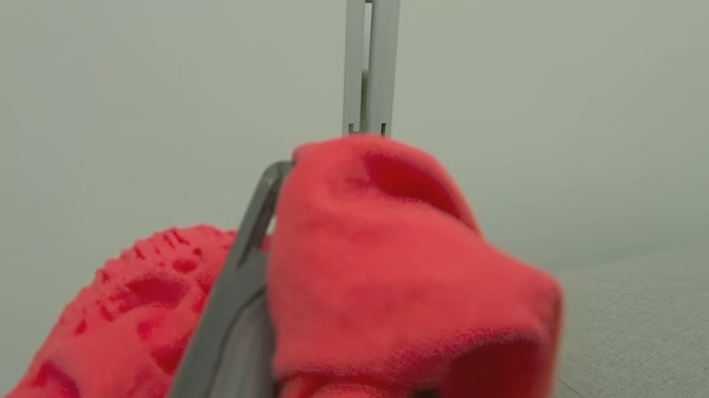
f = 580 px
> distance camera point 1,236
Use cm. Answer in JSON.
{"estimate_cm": 63.5}
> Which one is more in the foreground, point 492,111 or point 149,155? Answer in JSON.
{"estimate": "point 149,155"}
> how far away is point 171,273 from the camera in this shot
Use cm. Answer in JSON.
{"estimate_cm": 9.6}
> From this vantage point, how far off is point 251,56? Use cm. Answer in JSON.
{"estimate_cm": 72.9}
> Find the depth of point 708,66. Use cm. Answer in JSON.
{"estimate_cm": 123.1}
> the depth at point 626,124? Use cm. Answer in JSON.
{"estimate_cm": 114.8}
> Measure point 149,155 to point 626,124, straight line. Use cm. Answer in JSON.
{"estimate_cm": 89.5}
